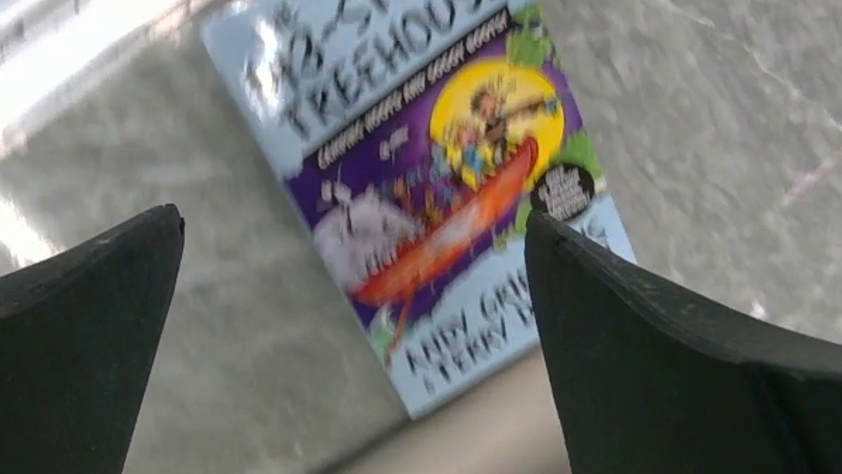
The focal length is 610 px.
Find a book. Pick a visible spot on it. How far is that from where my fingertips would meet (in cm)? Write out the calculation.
Where the fingertips would meet: pixel (351, 223), depth ≈ 14.9 cm
Book: pixel (384, 59), depth ≈ 25.0 cm
Forward = object depth - fingertip depth = 25.0 - 14.9 = 10.1 cm
Right of the fingertips ≈ 0.9 cm
Down from the fingertips ≈ -5.5 cm
Straight-line distance = √(forward² + right² + down²) = √(10.1² + 0.9² + (-5.5)²) = 11.5 cm
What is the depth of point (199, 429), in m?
0.273
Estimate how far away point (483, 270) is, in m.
0.277
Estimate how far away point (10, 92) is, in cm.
23.6
